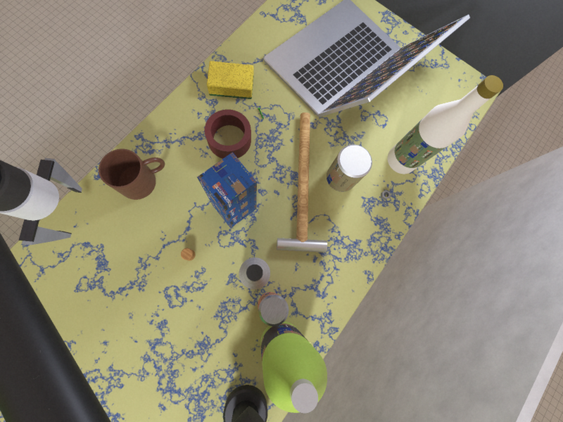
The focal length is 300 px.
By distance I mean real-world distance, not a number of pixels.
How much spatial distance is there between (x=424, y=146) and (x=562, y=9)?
41.2cm

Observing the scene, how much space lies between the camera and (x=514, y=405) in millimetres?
504

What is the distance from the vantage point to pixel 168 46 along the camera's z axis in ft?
5.563

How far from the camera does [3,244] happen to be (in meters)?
0.276

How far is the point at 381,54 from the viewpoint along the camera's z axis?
812 millimetres

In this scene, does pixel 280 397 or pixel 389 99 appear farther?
pixel 389 99

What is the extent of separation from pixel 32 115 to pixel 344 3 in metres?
1.600

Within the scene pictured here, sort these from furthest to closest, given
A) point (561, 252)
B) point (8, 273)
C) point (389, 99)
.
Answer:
point (389, 99), point (561, 252), point (8, 273)

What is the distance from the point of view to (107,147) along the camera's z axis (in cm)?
153.6

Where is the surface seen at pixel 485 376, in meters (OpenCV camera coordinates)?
(0.396, 0.321, 0.588)

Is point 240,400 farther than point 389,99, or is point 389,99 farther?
point 389,99

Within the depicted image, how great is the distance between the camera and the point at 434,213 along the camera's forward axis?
1408mm

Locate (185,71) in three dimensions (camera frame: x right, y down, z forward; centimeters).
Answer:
(-52.8, -76.8, 167.0)

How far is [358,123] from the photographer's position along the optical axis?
77.3 cm

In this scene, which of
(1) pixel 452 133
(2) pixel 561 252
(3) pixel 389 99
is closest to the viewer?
(1) pixel 452 133

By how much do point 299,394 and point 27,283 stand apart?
0.951 feet

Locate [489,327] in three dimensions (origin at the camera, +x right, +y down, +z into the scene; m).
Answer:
(0.454, 0.254, 0.663)

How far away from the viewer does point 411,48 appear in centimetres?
71.6

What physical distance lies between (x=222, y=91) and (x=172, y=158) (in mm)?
203

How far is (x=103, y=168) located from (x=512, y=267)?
37.18 inches

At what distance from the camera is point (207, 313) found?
641 mm

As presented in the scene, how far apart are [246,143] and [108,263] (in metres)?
0.394
